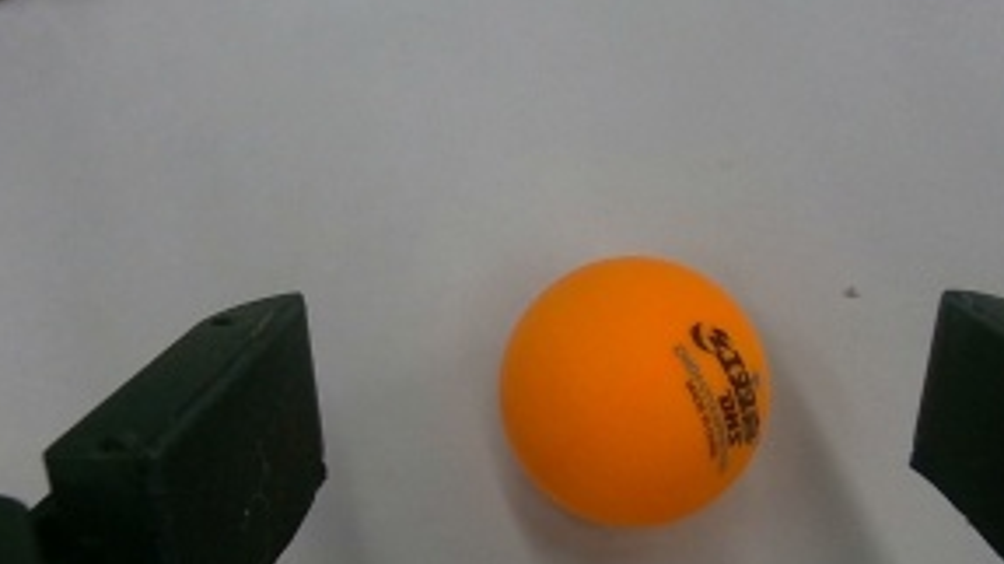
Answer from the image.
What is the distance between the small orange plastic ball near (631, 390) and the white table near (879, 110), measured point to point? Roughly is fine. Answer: about 9 cm
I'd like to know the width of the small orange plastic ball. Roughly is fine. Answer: about 4 cm
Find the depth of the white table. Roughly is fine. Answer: about 15 cm
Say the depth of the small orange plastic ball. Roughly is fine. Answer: about 10 cm
